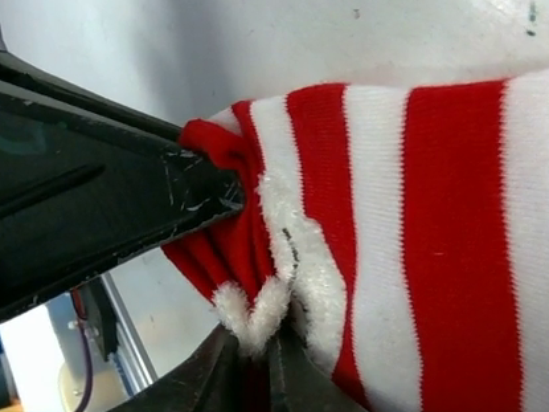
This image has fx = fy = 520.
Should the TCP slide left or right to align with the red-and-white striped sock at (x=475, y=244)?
right
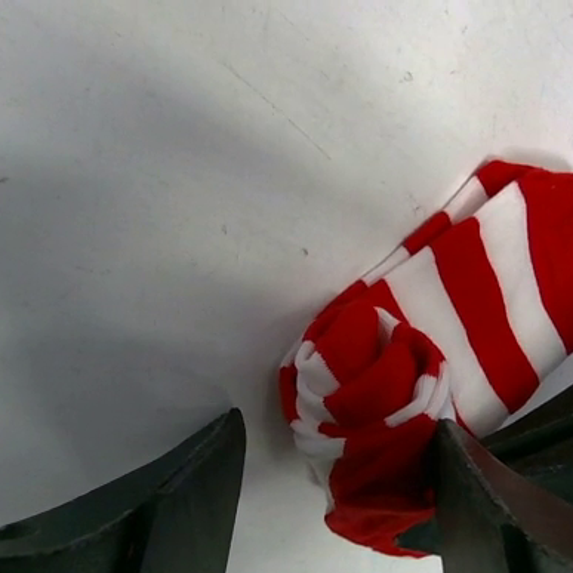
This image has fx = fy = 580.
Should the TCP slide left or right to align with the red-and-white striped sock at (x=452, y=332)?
right
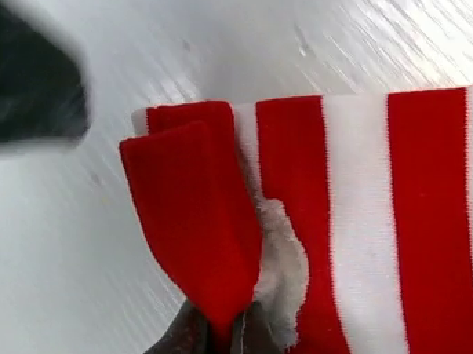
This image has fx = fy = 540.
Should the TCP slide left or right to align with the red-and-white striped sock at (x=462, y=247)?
right
